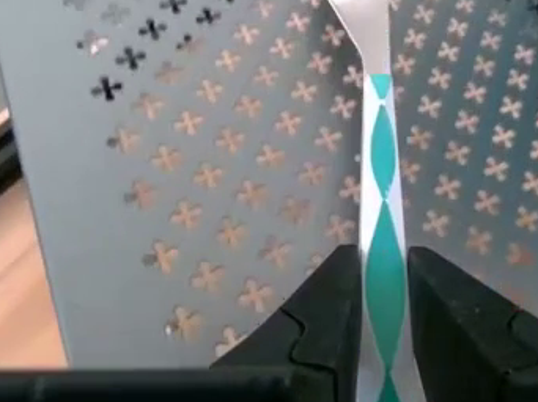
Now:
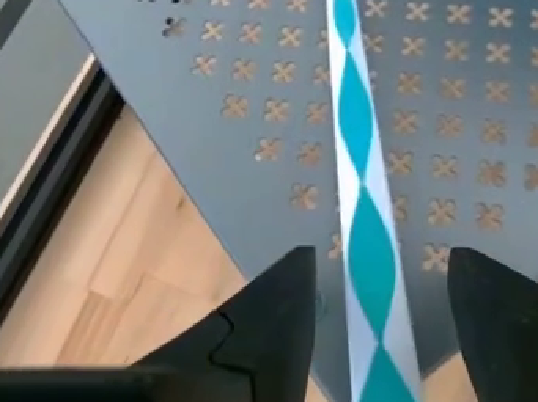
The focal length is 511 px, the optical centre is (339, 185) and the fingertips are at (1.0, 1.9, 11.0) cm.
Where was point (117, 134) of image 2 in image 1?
[6, 201]
